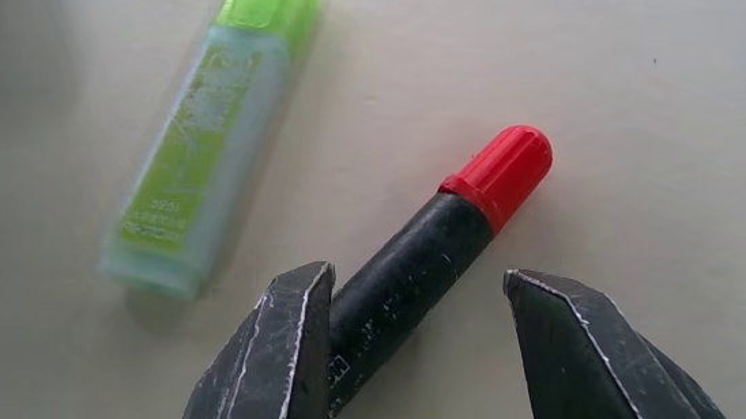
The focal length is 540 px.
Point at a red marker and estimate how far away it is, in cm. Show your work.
Location: (379, 308)
Edge pixels: (394, 236), (450, 287)
Span in the image = sqrt((450 - 394)^2 + (287 - 236)^2) = 76 px
True span ≈ 1.7 cm
Distance = focal length * true span / span in the image = 540 * 1.7 / 76 = 12.1 cm
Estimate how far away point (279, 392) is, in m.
0.061
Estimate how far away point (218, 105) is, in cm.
14.0
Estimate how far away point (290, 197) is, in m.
0.143
